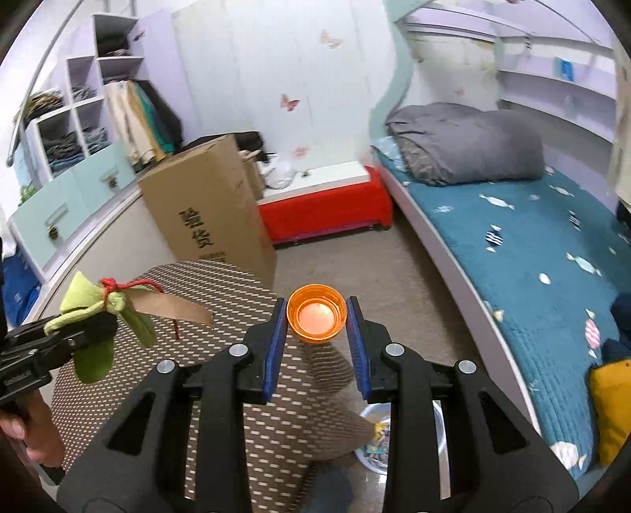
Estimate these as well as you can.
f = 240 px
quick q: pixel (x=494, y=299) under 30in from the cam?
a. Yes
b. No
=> a
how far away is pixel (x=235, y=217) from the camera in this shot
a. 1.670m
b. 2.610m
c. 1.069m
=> c
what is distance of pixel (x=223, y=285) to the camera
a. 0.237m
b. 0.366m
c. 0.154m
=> b
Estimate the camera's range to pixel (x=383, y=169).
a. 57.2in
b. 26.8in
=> a
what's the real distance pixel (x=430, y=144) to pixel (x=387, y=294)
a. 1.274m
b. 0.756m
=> b
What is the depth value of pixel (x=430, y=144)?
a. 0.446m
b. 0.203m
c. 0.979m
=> c
